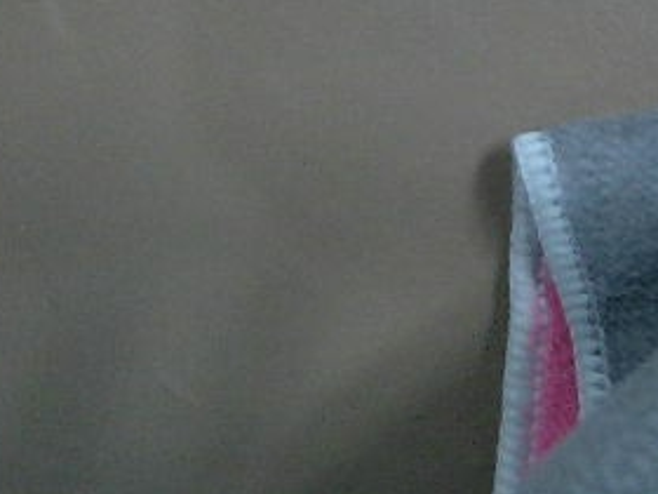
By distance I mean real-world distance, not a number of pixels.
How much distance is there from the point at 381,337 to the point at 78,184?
0.064 meters

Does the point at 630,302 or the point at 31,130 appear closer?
the point at 630,302

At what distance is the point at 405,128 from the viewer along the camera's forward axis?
0.186 meters

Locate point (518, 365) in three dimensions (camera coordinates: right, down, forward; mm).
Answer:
(31, 19, 179)

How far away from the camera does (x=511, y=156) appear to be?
182mm

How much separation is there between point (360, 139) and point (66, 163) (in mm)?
57

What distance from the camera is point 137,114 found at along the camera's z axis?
0.201 m

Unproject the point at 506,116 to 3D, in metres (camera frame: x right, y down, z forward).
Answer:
(0.030, -0.022, 0.180)

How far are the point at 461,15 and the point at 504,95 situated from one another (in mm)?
15

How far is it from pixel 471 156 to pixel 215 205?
1.93 inches

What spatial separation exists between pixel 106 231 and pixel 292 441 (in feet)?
0.173

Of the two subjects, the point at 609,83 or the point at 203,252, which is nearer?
the point at 609,83

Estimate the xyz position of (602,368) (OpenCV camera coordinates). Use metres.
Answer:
(0.042, 0.019, 0.166)

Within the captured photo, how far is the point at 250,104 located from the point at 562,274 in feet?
0.210

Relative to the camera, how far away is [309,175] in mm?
195

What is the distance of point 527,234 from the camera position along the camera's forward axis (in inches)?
6.87

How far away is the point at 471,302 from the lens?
0.193 metres

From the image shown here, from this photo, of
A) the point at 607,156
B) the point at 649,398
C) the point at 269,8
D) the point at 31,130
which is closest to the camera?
the point at 649,398

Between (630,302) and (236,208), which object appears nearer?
(630,302)

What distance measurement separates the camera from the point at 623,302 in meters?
0.166

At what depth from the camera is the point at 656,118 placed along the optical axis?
16.6cm

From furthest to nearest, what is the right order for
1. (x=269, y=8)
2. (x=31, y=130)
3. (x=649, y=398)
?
(x=31, y=130)
(x=269, y=8)
(x=649, y=398)

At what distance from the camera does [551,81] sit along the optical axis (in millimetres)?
176
